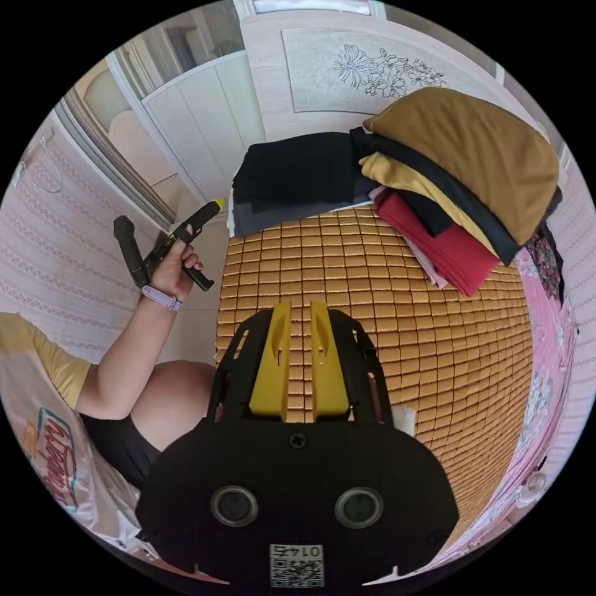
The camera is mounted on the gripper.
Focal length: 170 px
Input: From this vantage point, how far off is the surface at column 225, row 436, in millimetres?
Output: 44
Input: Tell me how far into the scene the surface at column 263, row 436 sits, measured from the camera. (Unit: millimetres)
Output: 45
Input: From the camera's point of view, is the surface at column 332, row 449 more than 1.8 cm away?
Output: Yes
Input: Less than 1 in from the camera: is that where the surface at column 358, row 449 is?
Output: No
